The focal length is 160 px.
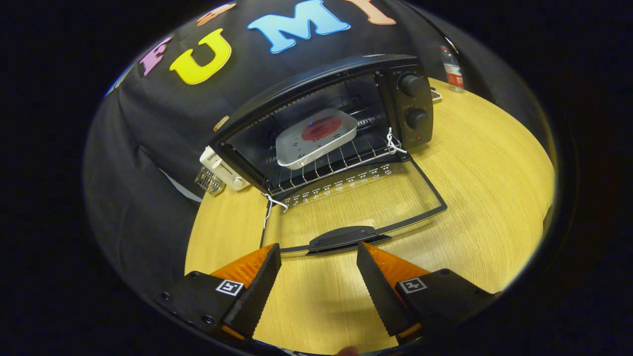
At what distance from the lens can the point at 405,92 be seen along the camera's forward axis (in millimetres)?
158

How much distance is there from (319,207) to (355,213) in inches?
2.53

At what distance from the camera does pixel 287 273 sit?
0.675 ft

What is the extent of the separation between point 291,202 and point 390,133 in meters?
0.225

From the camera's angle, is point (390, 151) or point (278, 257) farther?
point (390, 151)

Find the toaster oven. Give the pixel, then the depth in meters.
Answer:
(326, 123), 0.291 meters

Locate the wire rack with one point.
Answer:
(326,165)

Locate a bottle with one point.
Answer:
(452, 69)

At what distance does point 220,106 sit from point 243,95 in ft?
0.432

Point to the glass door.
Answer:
(356, 202)

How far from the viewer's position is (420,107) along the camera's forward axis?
0.179 m

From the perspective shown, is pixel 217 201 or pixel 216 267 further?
pixel 217 201

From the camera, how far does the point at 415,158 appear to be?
24.9cm

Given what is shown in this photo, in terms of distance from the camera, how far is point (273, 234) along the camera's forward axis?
266 mm

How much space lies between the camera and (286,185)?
0.278m

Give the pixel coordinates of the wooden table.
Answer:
(494, 198)

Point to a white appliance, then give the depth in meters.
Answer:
(220,168), 0.299 meters

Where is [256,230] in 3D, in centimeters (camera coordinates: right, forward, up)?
(-12.9, 28.8, -11.5)

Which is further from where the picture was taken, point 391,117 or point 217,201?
point 217,201

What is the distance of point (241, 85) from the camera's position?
0.522m

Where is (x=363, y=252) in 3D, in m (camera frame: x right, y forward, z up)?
(0.037, 0.124, -0.073)

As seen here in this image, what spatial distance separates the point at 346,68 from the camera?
137 mm

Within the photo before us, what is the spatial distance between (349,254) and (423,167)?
0.200 m
